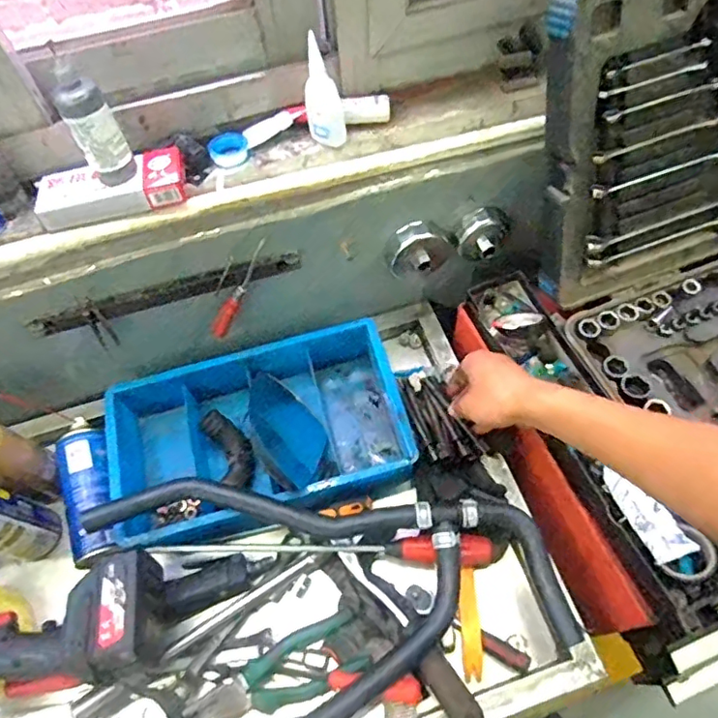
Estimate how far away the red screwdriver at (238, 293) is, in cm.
64.8
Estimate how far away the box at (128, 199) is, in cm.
55.8
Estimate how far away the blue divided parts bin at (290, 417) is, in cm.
71.3
